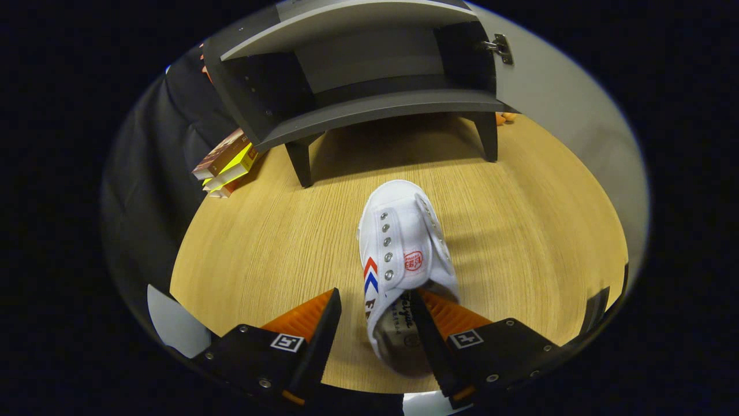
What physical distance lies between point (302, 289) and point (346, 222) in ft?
0.351

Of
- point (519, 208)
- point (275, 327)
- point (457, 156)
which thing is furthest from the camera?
point (457, 156)

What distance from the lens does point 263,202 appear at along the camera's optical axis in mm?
296

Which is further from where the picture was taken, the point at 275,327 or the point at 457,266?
the point at 457,266

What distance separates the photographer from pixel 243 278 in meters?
0.211

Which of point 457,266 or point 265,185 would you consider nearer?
point 457,266

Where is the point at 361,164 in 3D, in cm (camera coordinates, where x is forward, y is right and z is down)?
(29.3, -2.1, -9.3)

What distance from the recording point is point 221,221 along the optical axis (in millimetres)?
305

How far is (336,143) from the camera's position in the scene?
353 millimetres

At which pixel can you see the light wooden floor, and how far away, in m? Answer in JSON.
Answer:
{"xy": [519, 231], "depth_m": 0.177}

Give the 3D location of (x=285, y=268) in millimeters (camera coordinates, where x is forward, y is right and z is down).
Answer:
(209, -111, 76)

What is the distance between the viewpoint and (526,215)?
0.608 feet

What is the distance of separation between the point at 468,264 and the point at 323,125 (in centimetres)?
23.3

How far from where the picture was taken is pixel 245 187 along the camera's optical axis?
1.144 ft

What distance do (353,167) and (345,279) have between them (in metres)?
0.197

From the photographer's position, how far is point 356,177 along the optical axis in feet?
0.911

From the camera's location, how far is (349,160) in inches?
12.07

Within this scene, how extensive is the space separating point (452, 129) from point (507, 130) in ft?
0.437
